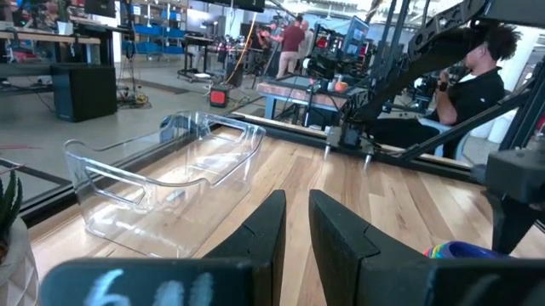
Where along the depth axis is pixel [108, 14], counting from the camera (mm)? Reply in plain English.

From where the picture was taken, pixel [108, 14] is about 3152 millimeters away.

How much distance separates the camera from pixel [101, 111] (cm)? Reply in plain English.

The estimated depth of pixel [101, 111] from the camera is 327.9 centimeters.

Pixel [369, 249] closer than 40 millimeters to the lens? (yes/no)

No

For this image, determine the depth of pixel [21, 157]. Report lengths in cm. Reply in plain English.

Relative to the camera, pixel [21, 157] sits at a depth of 224.6 centimeters.

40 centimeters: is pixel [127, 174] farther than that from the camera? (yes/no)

No

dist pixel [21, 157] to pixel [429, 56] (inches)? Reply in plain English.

The distance separating pixel [21, 157] and pixel [429, 56] is roughly 116.1 inches.

